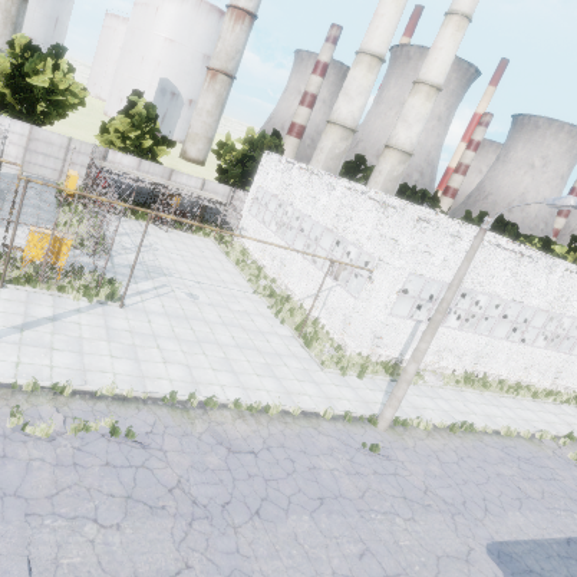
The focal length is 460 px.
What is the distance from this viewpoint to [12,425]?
11073 millimetres

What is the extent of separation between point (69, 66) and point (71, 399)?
3275cm

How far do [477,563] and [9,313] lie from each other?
16.6m

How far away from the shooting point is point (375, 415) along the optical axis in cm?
1916

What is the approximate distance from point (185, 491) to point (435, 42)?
43.8m

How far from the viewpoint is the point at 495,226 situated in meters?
59.1

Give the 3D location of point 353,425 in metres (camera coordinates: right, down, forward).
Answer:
(2.34, 5.17, 18.68)

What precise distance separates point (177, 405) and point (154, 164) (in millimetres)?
27579

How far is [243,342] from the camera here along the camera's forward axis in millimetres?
21303

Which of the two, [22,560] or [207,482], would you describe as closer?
[22,560]

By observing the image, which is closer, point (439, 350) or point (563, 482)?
point (563, 482)

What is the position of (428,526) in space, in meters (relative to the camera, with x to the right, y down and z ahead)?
(3.99, 6.98, 15.11)

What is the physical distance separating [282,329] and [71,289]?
10.9 metres

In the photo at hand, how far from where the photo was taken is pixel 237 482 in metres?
13.0

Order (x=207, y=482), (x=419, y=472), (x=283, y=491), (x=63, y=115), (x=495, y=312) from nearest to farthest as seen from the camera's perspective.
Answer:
(x=207, y=482) < (x=283, y=491) < (x=419, y=472) < (x=63, y=115) < (x=495, y=312)

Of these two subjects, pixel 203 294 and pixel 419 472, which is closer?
pixel 419 472

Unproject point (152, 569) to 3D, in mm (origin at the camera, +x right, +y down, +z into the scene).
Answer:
(-2855, 5746, 9687)

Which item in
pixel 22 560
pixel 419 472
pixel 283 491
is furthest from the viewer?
pixel 419 472

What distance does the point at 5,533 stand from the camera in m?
8.82

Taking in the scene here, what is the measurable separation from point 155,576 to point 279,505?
4171 millimetres

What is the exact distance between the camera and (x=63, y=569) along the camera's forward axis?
879 cm

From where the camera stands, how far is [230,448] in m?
14.1

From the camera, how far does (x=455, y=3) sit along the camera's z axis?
4104 cm
